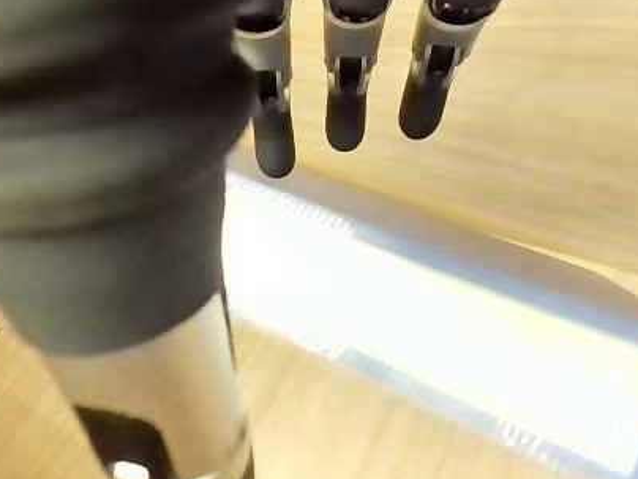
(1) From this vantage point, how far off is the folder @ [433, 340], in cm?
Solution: approximately 33.3 centimetres
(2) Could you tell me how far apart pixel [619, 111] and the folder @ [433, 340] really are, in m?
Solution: approximately 0.178 metres
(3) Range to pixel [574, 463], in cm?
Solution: approximately 27.8 centimetres
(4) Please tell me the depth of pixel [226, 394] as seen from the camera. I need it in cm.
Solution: approximately 7.7 centimetres
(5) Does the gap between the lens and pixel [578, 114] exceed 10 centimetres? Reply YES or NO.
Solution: YES
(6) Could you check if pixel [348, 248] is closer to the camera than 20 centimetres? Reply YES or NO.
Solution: NO
